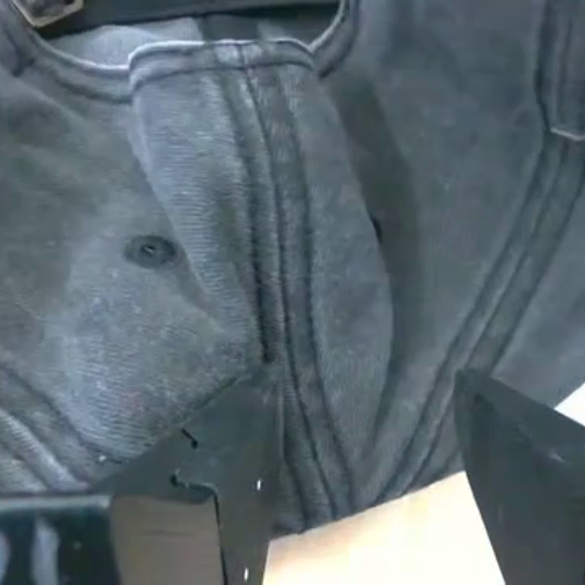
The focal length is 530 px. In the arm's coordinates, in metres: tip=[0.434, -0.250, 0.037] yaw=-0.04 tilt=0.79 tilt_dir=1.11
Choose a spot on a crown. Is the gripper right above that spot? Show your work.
Crown: at (298, 325)
Going straight down, the gripper lands at: (329, 406)
Error right in the image: about -0.009 m
Error up in the image: about 0.020 m
Image right, in the arm's axes = (cos(yaw), sin(yaw)) = (cos(-0.04), sin(-0.04)) = (0.999, -0.040)
Image up, in the arm's axes = (-sin(yaw), cos(yaw)) = (0.040, 0.999)
Move = error right * image right + error up * image up = -0.009 * (0.999, -0.040) + 0.020 * (0.040, 0.999) = (-0.008, 0.020) m
New position = tip + move = (0.434, -0.250) + (-0.008, 0.020) = (0.426, -0.230) m
Distance to move = sqrt((-0.008)^2 + 0.020^2) = 0.022 m
Lined up (within 0.02 m)? 0.022 >= 0.02, so no
